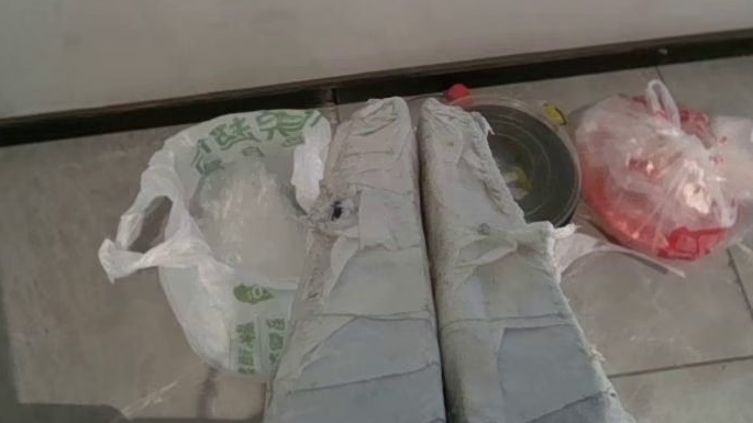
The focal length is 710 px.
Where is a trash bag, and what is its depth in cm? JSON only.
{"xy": [687, 181], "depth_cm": 70.6}
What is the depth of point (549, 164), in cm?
74.6
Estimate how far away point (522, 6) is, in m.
0.777
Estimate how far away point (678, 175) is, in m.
0.708
